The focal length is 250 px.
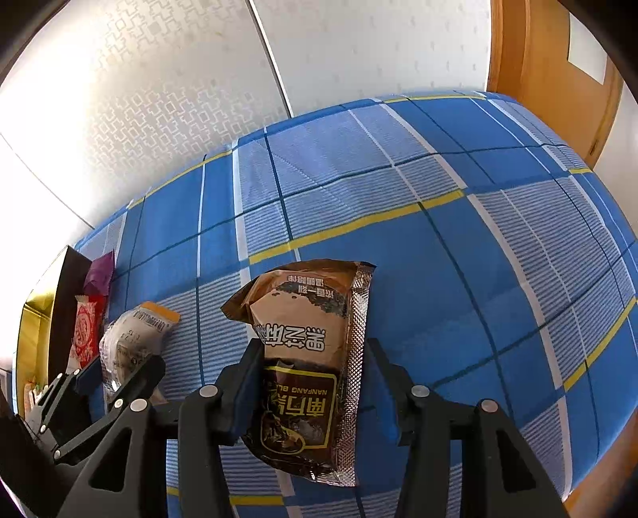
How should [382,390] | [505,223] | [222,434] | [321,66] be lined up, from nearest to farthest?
[222,434], [382,390], [505,223], [321,66]

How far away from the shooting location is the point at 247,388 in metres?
0.083

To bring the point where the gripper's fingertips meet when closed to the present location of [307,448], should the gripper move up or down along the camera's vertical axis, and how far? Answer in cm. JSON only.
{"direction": "down", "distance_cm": 3.9}

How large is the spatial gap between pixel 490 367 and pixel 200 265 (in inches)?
8.21

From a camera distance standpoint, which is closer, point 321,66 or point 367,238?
point 367,238

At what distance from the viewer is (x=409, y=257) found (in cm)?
14.2

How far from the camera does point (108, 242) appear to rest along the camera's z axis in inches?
9.29

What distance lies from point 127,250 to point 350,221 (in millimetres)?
241

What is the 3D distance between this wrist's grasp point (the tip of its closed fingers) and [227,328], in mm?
61

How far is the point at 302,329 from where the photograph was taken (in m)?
0.109

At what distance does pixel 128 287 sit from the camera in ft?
0.623

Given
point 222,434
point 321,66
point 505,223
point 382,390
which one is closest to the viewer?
point 222,434

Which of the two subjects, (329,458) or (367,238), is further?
(367,238)

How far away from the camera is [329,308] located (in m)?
0.116

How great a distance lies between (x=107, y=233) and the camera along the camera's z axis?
0.247 metres

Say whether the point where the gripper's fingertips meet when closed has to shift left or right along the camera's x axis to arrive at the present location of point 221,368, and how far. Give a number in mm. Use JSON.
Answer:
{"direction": "left", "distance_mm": 59}

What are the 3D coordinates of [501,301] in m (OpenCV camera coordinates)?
(0.112, 0.015, 0.115)

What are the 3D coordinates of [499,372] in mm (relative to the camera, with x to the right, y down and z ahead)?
(103, 53, 99)

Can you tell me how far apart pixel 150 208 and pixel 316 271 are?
23.8 cm

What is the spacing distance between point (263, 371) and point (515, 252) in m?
0.171

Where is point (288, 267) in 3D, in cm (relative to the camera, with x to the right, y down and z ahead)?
(-1.3, -0.5, 12.6)

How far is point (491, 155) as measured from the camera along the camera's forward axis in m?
0.165

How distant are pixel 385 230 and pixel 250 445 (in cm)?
14.7

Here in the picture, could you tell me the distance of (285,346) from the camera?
0.105 m

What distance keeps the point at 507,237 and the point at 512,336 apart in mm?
71

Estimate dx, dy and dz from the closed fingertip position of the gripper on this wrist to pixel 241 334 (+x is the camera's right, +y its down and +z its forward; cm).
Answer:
(-4.6, -0.1, 1.5)
